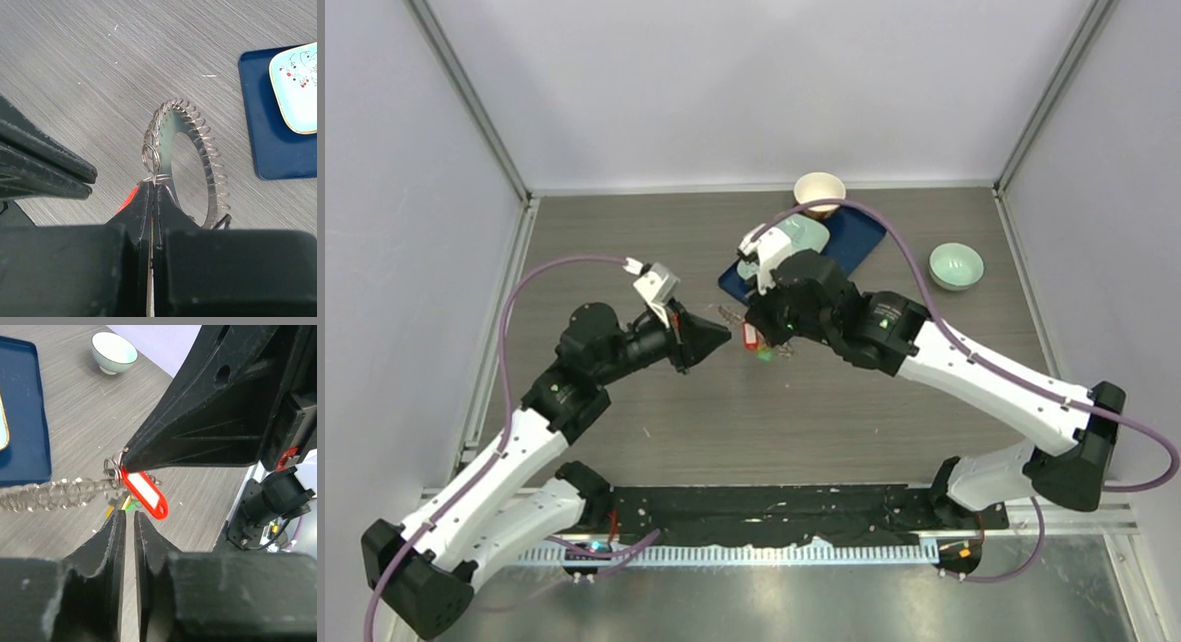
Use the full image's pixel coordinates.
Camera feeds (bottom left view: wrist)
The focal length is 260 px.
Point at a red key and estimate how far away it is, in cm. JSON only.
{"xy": [146, 495], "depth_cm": 17.1}
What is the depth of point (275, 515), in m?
0.496
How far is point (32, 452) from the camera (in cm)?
43.6
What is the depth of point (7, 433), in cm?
40.5
